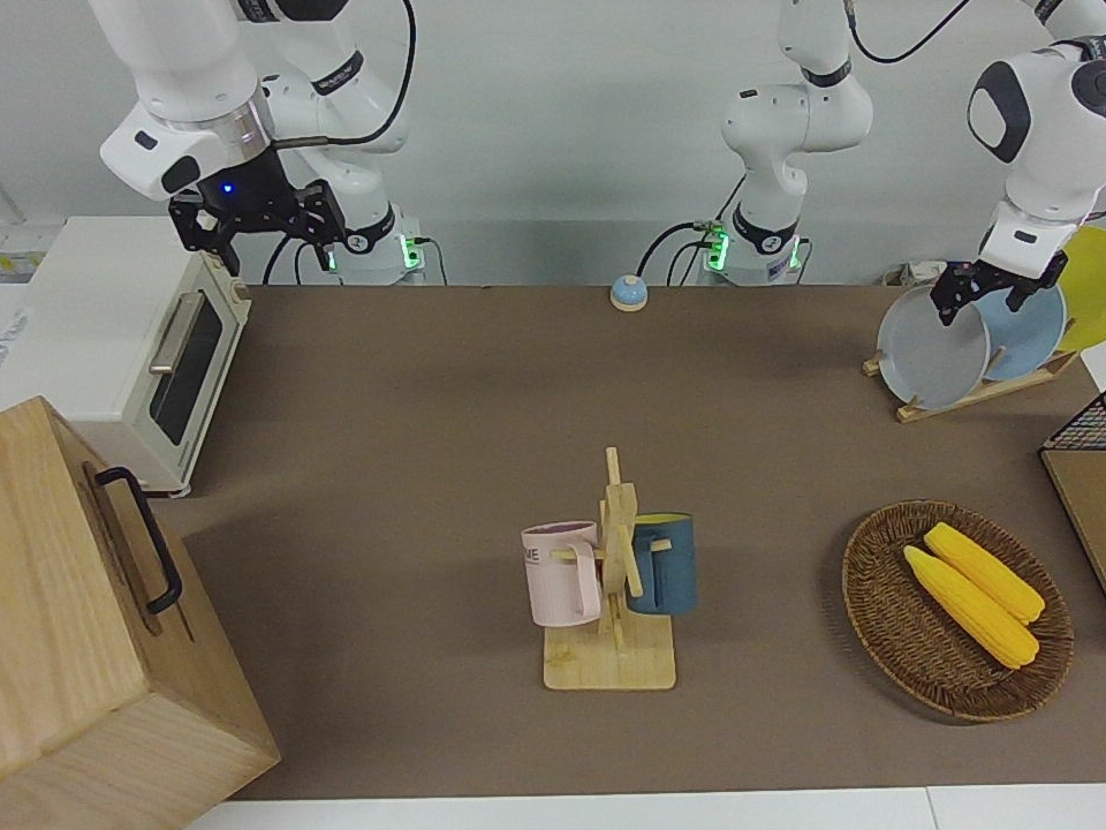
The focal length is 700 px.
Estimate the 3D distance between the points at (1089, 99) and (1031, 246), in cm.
15.2
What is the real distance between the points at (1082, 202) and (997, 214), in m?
0.077
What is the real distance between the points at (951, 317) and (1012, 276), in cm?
10.3
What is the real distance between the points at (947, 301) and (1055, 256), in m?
0.131
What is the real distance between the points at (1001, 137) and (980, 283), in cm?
19.1
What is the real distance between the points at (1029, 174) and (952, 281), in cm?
16.2
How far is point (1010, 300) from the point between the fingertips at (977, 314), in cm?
4.4
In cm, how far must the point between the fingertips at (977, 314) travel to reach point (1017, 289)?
5.4
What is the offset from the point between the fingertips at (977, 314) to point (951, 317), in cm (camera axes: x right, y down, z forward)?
-5.0, 0.8, -2.6
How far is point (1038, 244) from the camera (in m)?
0.755
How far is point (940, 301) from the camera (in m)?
0.906
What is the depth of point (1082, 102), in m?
0.655
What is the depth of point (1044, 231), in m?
0.757
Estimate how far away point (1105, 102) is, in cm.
65.0
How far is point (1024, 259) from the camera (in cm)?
75.6
